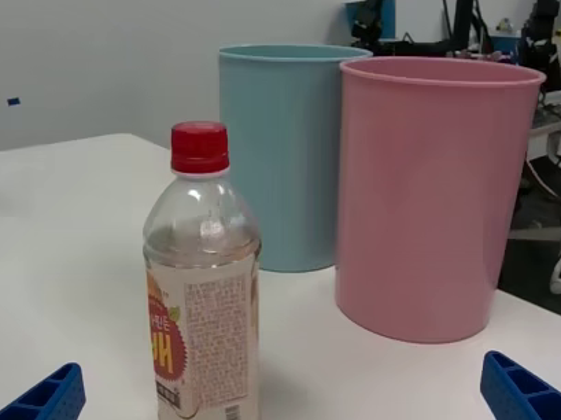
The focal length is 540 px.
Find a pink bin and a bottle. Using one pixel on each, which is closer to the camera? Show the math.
Pink bin: at (430, 176), depth ~ 40.2 cm
Bottle: at (202, 254), depth ~ 28.6 cm
Depths: 28.6 < 40.2
Answer: bottle
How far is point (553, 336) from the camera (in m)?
0.47
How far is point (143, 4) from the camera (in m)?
1.59
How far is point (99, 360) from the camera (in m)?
0.43
